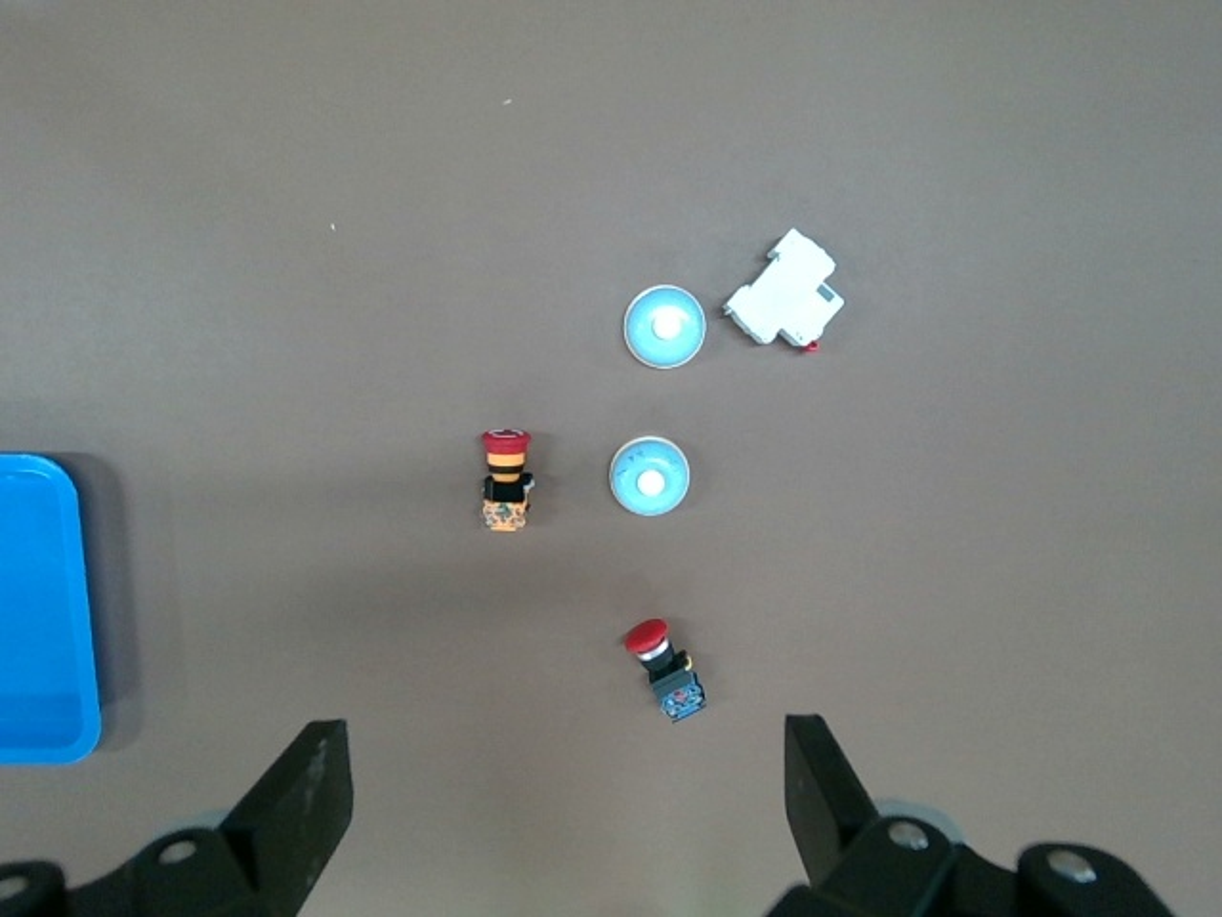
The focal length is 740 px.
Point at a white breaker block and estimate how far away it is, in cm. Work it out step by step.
Location: (787, 293)
Opposite edges: (754, 341), (828, 256)
Apparent span = sqrt((828 - 754)^2 + (341 - 256)^2) = 113 px
Physical span: about 8.1 cm
Depth = focal length * physical span / apparent span = 740 * 8.1 / 113 = 53.0 cm
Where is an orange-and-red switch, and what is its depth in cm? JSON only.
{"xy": [503, 478], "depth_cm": 57.8}
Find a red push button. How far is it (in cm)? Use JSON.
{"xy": [665, 669], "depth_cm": 60.0}
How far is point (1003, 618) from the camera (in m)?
0.612
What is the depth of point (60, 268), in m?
0.587
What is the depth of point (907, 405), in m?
0.589
